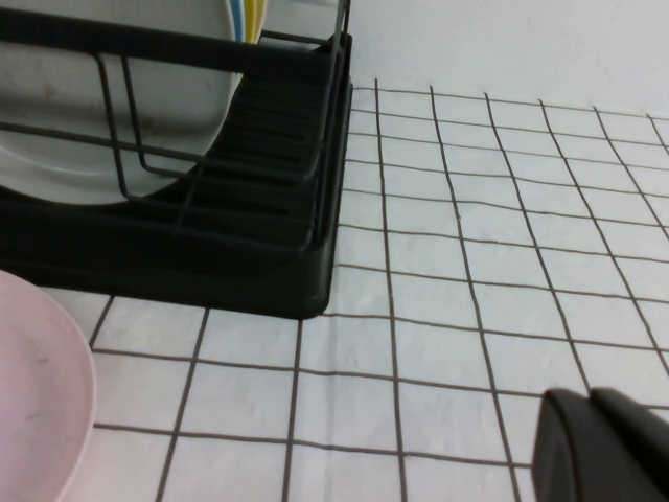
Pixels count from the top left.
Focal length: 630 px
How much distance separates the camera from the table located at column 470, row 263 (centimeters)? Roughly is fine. That's 43 centimeters.
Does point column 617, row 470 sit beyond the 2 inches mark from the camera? yes
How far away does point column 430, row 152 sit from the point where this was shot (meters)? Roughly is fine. Depth: 0.54 meters.
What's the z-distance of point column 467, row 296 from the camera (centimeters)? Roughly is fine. Estimated at 40 centimeters.
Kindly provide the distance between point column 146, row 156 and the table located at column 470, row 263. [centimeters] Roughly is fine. It's about 22 centimeters.
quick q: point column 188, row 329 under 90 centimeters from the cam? yes
